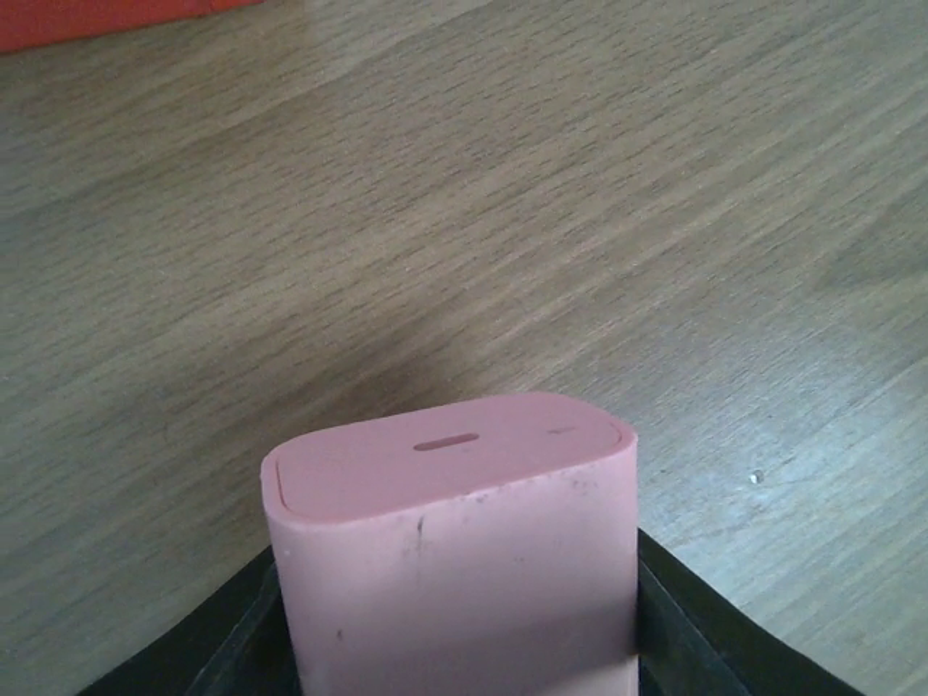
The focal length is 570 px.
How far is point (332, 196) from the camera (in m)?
0.099
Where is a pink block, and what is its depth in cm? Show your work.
Position in the image: (456, 543)
Edges: (273, 546), (636, 544)
Span in pixels = √((636 − 273)² + (546 − 544)²) = 363 px
True span ≈ 4.3 cm
Distance = focal length × true span / span in pixels = 570 × 4.3 / 363 = 6.8 cm
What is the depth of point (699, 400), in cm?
10.8
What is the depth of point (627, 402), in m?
0.106
